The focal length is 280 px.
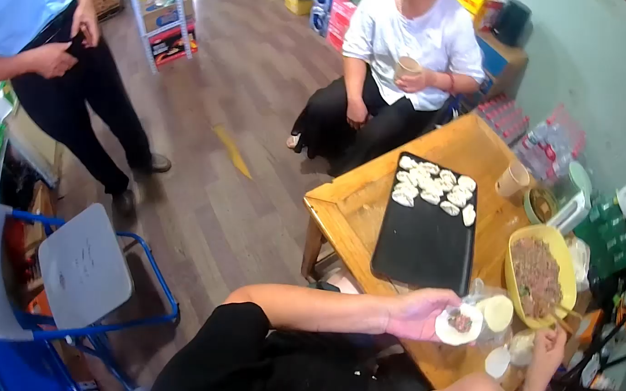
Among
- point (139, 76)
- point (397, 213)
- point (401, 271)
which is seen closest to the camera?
point (401, 271)

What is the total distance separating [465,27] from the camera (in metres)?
0.705

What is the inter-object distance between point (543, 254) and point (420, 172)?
1.224ft

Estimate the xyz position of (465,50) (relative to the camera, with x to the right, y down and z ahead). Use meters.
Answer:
(0.497, -0.477, 0.734)

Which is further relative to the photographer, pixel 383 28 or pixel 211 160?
pixel 211 160

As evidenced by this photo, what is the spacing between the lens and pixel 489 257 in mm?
560

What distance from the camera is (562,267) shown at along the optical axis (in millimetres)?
482

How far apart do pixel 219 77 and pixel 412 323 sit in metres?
1.743

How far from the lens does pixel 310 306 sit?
0.394 meters

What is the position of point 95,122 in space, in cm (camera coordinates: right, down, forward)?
(-90.0, -29.5, 87.1)

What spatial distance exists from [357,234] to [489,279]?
32.8cm

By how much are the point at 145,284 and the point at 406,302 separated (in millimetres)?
1074

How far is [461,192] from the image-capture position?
614mm

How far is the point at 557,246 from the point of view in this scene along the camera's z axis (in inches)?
19.51

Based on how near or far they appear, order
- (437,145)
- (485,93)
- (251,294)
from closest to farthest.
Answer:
(251,294) → (437,145) → (485,93)

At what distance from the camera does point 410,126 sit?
999 millimetres

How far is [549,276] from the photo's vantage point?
1.464 feet

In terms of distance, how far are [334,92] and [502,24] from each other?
3.114 ft

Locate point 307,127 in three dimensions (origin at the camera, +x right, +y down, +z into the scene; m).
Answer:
(-0.024, -0.274, 1.107)

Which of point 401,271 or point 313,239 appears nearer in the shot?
point 401,271

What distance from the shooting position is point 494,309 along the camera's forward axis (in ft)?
1.463

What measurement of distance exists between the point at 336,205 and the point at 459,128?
1.617 ft

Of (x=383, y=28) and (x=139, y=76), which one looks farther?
(x=139, y=76)
